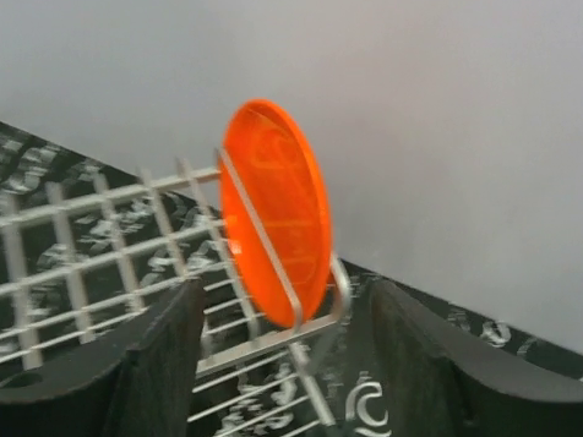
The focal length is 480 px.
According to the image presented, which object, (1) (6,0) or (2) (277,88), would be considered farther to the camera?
(1) (6,0)

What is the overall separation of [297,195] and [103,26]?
29.8 cm

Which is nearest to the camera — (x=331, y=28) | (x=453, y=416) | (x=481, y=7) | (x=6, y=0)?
(x=453, y=416)

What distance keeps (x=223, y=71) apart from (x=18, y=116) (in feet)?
1.160

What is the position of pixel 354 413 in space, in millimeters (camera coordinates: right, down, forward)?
(57, 175, 425)

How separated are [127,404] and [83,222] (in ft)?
1.784

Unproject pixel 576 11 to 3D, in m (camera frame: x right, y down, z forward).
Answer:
(0.177, -0.129, 0.297)

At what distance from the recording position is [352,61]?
38.3 centimetres

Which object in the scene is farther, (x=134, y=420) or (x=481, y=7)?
(x=481, y=7)

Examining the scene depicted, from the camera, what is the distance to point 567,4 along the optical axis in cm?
29.6

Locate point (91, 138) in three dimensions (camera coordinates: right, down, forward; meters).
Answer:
(-0.253, -0.100, 0.606)

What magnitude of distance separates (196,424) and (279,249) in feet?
0.789

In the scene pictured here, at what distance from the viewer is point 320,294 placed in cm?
27.0

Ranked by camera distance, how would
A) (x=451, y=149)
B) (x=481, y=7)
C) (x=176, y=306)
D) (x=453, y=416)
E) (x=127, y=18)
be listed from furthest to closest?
(x=127, y=18), (x=451, y=149), (x=481, y=7), (x=176, y=306), (x=453, y=416)

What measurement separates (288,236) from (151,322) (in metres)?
0.205

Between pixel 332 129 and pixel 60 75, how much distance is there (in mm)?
318

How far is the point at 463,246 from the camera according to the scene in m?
0.492

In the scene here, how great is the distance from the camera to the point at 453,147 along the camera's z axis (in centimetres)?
40.7

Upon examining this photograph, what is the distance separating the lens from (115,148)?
1.974 feet

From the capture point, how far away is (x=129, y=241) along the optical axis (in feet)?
1.864

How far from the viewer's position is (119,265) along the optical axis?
0.545 m

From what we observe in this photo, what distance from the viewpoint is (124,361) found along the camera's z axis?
0.083 metres

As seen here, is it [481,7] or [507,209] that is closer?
[481,7]
